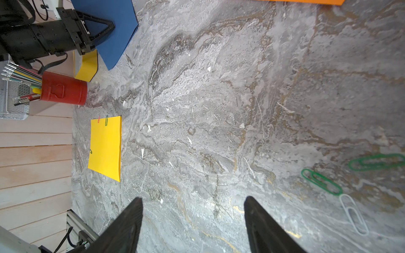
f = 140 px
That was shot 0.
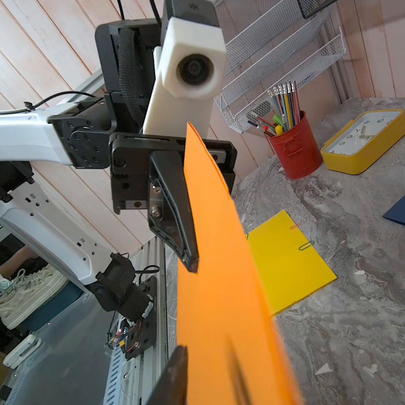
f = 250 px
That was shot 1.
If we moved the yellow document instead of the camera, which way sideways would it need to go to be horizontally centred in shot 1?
left
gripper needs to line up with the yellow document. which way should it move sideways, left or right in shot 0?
left
